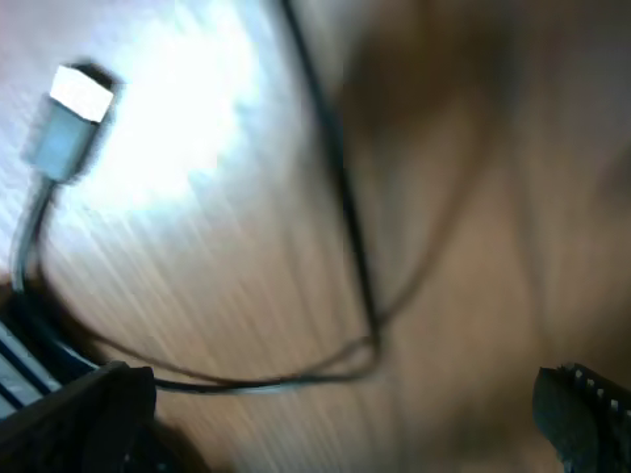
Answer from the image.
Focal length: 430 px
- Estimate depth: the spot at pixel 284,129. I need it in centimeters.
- 13.4 centimeters
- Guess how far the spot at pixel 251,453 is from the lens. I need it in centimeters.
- 24.4 centimeters
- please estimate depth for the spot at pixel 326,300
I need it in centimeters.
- 17.2 centimeters
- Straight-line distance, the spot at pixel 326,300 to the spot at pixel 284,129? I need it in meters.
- 0.071 meters
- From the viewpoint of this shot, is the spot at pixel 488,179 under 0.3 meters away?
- Yep
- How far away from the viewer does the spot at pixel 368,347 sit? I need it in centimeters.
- 18.5 centimeters
